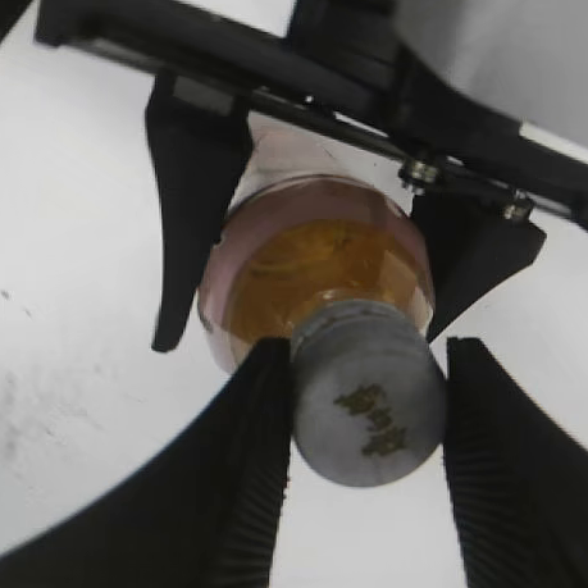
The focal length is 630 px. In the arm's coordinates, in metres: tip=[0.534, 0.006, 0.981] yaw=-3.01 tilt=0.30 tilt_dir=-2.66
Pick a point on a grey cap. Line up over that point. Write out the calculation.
Grey cap: at (368, 409)
Spot straight below the gripper: (371, 388)
Offset right in the image ≈ -0.004 m
Offset up in the image ≈ 0.006 m (measured parallel to the ground, though from here the point appears below the landing spot)
Image right, in the arm's axes = (cos(yaw), sin(yaw)) = (cos(-3.01), sin(-3.01)) = (-0.991, -0.131)
Image up, in the arm's axes = (-sin(yaw), cos(yaw)) = (0.131, -0.991)
Move = offset right × image right + offset up × image up = -0.004 × (-0.991, -0.131) + 0.006 × (0.131, -0.991) = (0.005, -0.005) m
Target = tip + move = (0.534, 0.006) + (0.005, -0.005) = (0.539, 0.001) m
Distance to move = √(0.005² + (-0.005)²) = 0.007 m
Lined up to begin with (within 0.02 m)? 0.007 < 0.02, so yes
